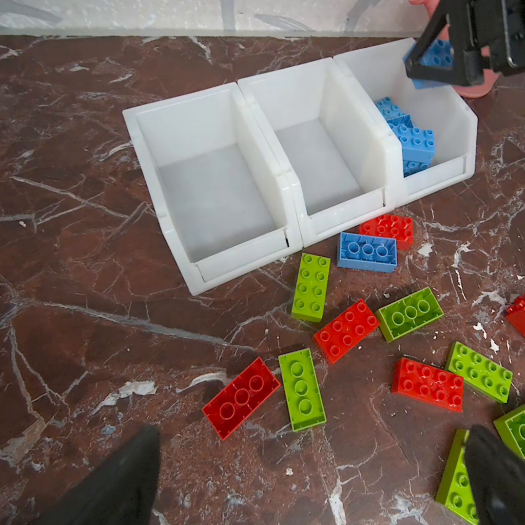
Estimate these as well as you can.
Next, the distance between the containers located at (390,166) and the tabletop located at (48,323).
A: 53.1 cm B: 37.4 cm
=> B
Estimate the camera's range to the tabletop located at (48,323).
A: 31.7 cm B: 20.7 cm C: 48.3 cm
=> A
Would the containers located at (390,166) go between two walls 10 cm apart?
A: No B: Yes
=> A
